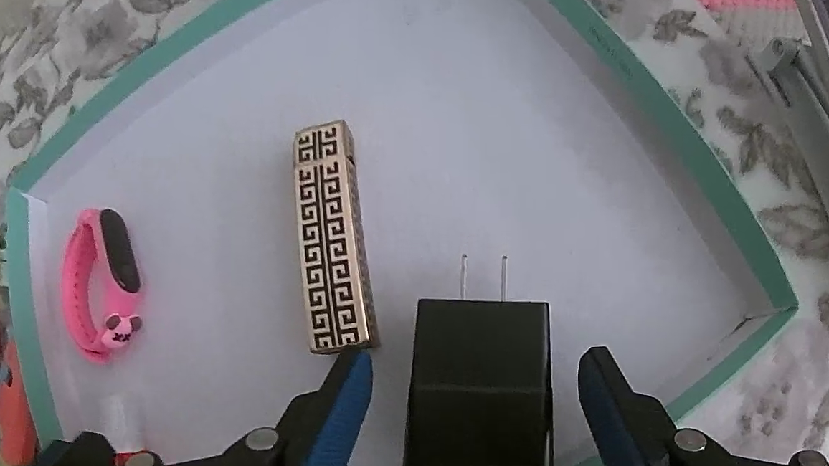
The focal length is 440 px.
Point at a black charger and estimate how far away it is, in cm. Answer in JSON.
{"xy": [477, 388], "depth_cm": 11.3}
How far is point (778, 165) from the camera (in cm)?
16.1
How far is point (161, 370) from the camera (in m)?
0.143
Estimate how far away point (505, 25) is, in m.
0.180
